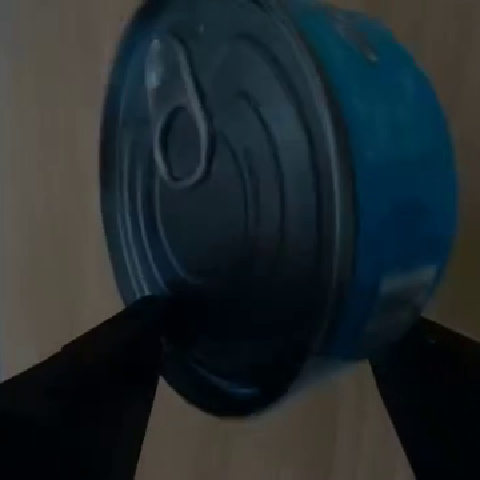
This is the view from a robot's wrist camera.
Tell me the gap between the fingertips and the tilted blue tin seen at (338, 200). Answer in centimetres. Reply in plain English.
Right now, the tilted blue tin seen at (338, 200) is 4.9 centimetres from the gripper tips.

